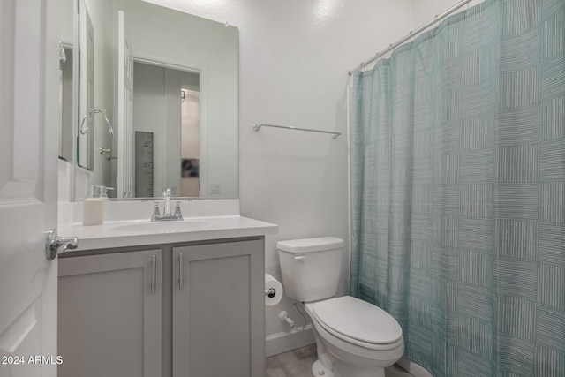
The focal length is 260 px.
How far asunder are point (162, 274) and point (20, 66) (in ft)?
2.43

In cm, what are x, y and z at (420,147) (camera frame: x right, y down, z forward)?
(74, -22, 141)

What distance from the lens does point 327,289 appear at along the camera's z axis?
1.60 m

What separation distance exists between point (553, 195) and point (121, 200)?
1823 millimetres

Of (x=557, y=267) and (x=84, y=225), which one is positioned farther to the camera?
(x=84, y=225)

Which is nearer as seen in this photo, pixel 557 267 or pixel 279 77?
pixel 557 267

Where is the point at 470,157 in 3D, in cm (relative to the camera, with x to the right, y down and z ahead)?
(84, -14, 117)

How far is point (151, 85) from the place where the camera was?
1425 mm

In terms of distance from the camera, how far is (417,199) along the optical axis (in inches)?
55.6

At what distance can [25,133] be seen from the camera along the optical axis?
459mm

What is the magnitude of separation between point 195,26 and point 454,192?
1.63 metres

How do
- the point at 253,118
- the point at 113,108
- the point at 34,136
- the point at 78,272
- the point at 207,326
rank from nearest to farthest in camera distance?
the point at 34,136 → the point at 78,272 → the point at 207,326 → the point at 113,108 → the point at 253,118

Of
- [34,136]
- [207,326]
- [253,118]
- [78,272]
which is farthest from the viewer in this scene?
[253,118]

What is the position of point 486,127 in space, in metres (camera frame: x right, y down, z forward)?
(0.87, -0.26, 1.12)

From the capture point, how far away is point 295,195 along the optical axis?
174cm

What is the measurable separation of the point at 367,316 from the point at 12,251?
1.35 meters

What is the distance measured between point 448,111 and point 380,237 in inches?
30.8

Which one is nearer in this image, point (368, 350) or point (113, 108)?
point (368, 350)

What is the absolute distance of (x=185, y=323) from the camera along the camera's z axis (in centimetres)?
99

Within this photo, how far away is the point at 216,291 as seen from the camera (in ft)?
3.43

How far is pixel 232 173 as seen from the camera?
5.15 feet

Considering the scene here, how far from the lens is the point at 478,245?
44.8 inches

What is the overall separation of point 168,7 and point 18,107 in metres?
1.34
